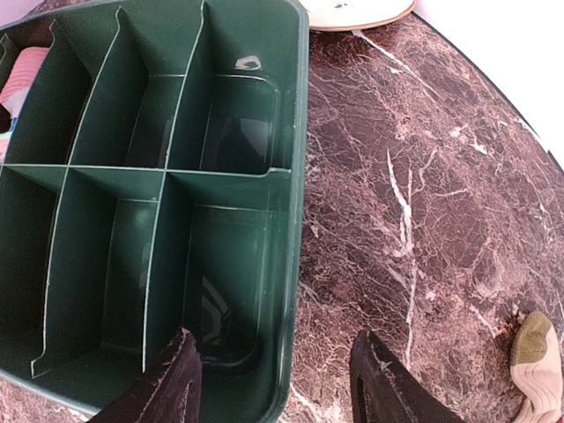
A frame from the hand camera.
State whether the green compartment tray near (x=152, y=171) appears left or right of the gripper.
=> left
How far forward of the tool tip is the green compartment tray, along the tool axis (millimeters)? A rough figure will do. Say it as you would aloud.
=> seventy millimetres
